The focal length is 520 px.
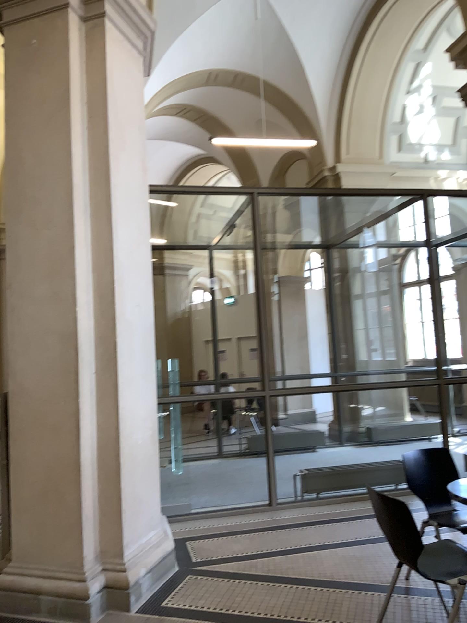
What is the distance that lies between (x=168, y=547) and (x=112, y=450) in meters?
0.90

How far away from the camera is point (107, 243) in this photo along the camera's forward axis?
3.59m

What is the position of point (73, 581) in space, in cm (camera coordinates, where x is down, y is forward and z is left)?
(165, 315, 98)

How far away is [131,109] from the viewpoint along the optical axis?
3914 mm

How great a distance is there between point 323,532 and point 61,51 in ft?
13.6

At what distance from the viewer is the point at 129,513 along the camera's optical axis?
342 centimetres

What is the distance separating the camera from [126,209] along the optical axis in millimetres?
3781

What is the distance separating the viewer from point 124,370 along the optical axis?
11.8 ft

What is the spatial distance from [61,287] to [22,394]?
0.77 meters

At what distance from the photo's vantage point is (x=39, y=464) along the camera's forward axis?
3.34 meters

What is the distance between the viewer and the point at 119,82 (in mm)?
3830

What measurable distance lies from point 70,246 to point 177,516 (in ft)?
9.00

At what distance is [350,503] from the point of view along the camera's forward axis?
4.93 meters

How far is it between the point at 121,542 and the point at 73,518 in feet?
1.16

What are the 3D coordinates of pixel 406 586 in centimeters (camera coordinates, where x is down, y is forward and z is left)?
(176, 330, -109)

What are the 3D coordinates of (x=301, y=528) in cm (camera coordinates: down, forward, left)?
(184, 438, -57)

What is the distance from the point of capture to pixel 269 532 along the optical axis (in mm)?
4309

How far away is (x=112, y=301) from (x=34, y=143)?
1.19m
